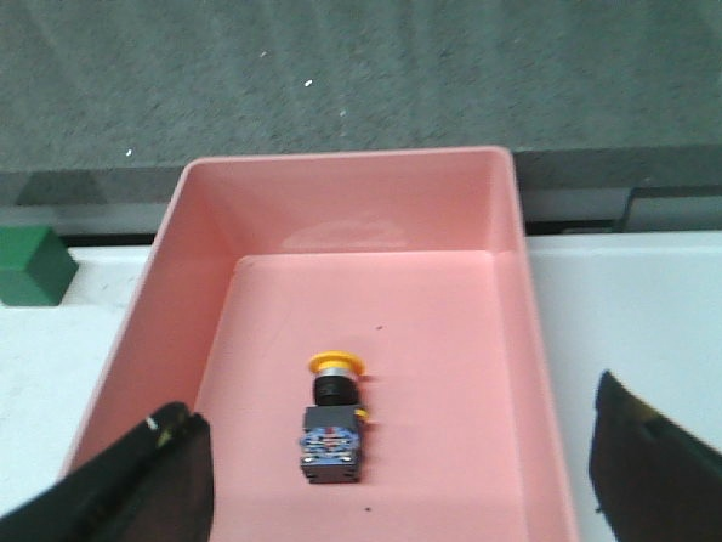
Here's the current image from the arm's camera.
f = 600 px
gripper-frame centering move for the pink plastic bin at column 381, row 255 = 0.3 in to the left; 3.5 in down
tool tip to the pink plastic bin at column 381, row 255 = 15.3 in
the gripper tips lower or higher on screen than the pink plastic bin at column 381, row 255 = lower
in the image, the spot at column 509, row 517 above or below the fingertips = below
